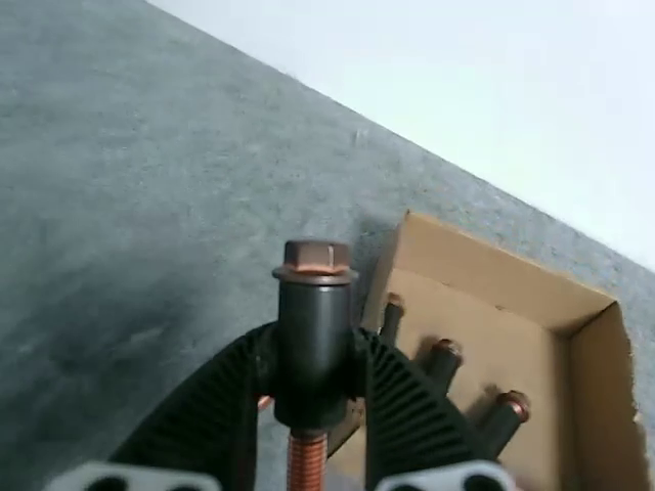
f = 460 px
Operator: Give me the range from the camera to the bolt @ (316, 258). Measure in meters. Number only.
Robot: 0.12
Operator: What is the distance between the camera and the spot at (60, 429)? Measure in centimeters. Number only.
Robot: 20
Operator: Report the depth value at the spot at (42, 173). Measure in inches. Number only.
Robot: 11
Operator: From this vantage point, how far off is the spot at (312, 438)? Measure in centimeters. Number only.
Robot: 12
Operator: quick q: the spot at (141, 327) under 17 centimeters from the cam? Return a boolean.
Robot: false
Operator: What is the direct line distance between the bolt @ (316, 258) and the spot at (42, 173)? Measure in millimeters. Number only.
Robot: 250
